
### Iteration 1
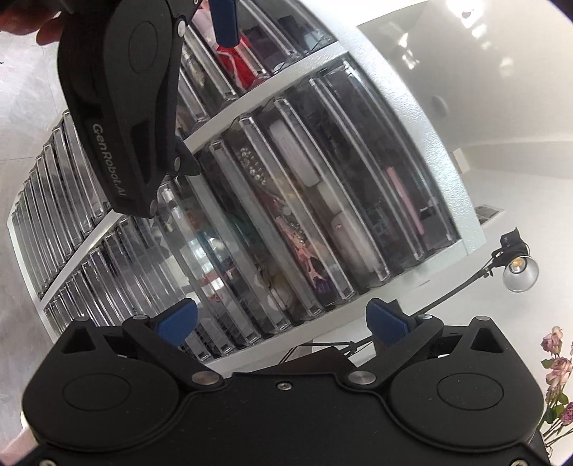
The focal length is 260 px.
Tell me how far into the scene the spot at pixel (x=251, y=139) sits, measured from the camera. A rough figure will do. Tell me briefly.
It's roughly 268 mm from the lens.

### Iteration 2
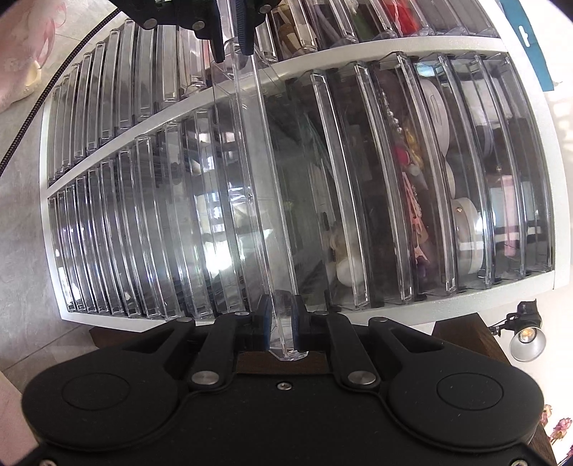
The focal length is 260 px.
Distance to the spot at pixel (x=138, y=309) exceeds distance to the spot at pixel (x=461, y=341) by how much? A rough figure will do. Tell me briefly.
Looks like 117 mm.
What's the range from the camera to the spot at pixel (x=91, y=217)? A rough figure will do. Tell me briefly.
Approximately 348 mm.
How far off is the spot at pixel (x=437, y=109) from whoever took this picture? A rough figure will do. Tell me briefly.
Roughly 207 mm from the viewpoint.
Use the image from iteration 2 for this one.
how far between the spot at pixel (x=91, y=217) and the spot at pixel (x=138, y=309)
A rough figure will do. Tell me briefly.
Roughly 170 mm in a straight line.

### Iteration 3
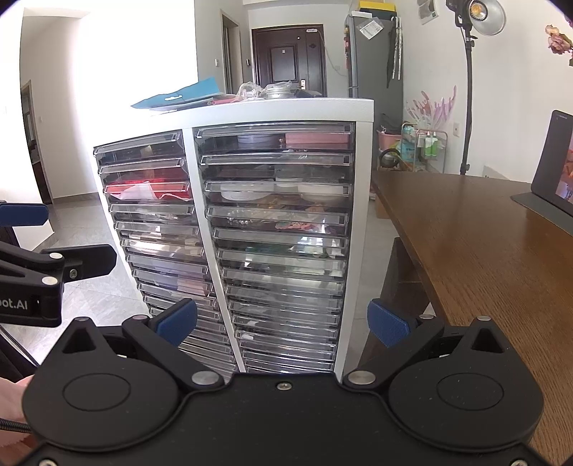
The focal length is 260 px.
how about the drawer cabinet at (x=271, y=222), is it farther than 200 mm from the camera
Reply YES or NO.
YES
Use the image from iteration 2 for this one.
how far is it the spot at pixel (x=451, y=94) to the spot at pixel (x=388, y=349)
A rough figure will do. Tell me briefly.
I get 252 mm.
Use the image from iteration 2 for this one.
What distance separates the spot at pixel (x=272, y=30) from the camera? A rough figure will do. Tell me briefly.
It's 241 mm away.
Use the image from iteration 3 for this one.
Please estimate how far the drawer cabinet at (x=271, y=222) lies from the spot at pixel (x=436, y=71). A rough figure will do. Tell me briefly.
I get 1933 mm.
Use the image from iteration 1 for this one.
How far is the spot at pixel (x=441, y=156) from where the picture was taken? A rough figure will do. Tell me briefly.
Roughly 234 mm.
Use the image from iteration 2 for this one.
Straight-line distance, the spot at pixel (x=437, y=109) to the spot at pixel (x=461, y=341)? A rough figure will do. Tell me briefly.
About 235 mm.
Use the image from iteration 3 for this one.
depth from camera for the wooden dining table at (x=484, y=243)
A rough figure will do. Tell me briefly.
222 mm, roughly.
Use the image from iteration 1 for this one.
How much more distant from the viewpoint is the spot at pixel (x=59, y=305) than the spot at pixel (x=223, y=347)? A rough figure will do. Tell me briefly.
The spot at pixel (x=59, y=305) is 81 mm farther back.
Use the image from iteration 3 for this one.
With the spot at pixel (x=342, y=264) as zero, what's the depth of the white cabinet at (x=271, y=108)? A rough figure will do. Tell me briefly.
Just about -105 mm.
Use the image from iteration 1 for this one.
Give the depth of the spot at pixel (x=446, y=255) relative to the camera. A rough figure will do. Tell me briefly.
Looks like 247 mm.
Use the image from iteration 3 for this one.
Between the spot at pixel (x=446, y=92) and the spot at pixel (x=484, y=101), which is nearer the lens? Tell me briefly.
Going with the spot at pixel (x=484, y=101).
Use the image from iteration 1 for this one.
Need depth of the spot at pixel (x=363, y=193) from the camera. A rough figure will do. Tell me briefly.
The camera is 269 mm from the spot at pixel (x=363, y=193).
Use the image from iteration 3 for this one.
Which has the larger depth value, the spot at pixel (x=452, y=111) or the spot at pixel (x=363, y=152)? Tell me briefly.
The spot at pixel (x=452, y=111) is further.
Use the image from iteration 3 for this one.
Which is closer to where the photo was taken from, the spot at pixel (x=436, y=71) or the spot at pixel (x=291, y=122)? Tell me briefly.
Pretty sure it's the spot at pixel (x=291, y=122).
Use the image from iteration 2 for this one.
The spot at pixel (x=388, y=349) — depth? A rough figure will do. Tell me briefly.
69 mm.
